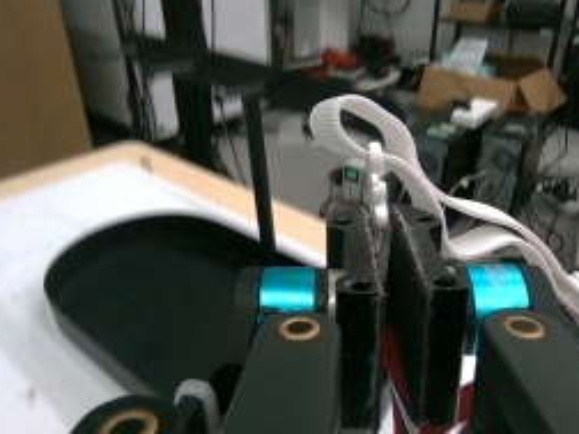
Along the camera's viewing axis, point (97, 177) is 0.624 meters out.
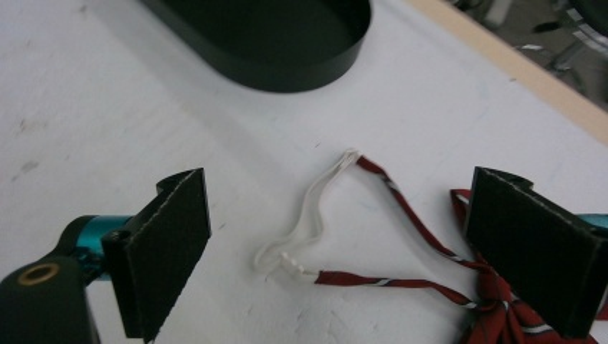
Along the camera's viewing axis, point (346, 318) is 0.182 meters out.
